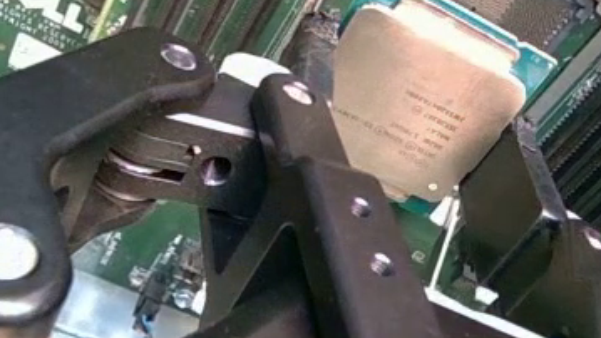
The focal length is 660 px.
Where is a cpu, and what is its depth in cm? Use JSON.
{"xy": [429, 97], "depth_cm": 14.3}
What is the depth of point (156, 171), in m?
0.104
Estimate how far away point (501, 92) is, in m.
0.143
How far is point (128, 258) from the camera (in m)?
0.230
